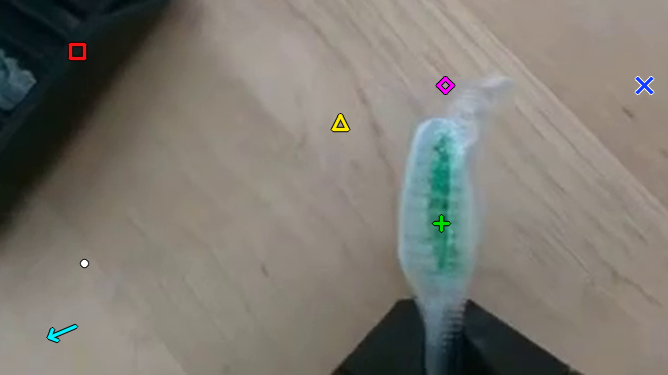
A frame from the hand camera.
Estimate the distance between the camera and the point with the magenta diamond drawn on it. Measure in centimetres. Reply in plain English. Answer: The camera sees the point with the magenta diamond drawn on it at a depth of 11.2 centimetres.
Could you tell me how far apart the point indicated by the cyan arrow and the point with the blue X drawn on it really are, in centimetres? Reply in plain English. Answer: The distance separating the point indicated by the cyan arrow and the point with the blue X drawn on it is roughly 12.8 centimetres.
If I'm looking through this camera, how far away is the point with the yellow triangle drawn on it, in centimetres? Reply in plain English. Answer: The distance between the camera and the point with the yellow triangle drawn on it comes out to 11.3 centimetres.
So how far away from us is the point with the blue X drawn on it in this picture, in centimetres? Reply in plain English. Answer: From the look of it, the point with the blue X drawn on it is 10.8 centimetres from the camera.
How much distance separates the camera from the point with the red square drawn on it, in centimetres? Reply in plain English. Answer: The distance between the camera and the point with the red square drawn on it comes out to 10.6 centimetres.
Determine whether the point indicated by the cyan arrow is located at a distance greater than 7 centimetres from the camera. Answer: Yes.
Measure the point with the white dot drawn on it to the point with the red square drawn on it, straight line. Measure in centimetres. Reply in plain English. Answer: distance from the point with the white dot drawn on it to the point with the red square drawn on it is roughly 4.0 centimetres
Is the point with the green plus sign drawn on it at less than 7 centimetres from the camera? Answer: No.
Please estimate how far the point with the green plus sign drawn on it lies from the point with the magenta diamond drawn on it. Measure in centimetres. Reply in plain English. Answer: Measured point to point, the point with the green plus sign drawn on it and the point with the magenta diamond drawn on it are 2.9 centimetres apart.
